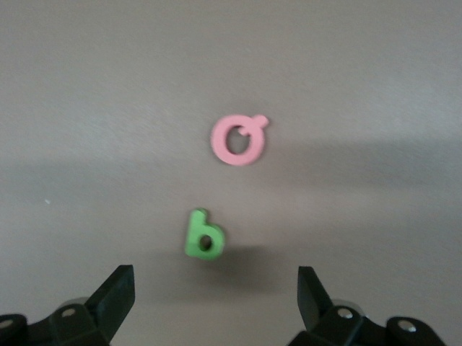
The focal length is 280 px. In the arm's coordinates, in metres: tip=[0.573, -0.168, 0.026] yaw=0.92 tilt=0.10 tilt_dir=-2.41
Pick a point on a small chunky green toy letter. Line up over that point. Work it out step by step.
Small chunky green toy letter: pixel (206, 237)
Where the gripper would land: (223, 260)
Gap right in the picture ≈ -0.011 m
Gap up in the picture ≈ 0.017 m
Picture right, in the arm's axes = (cos(yaw), sin(yaw)) = (cos(0.92), sin(0.92)) = (0.606, 0.796)
Picture up, in the arm's axes = (-sin(yaw), cos(yaw)) = (-0.796, 0.606)
Move = gap right × picture right + gap up × picture up = -0.011 × (0.606, 0.796) + 0.017 × (-0.796, 0.606) = (-0.020, 0.002) m
Target = tip + move = (0.573, -0.168) + (-0.020, 0.002) = (0.553, -0.166) m
Length of the move = √((-0.020)² + 0.002²) = 0.02010 m
Lined up to begin with (within 0.02 m)? 0.02010 ≥ 0.02, so no
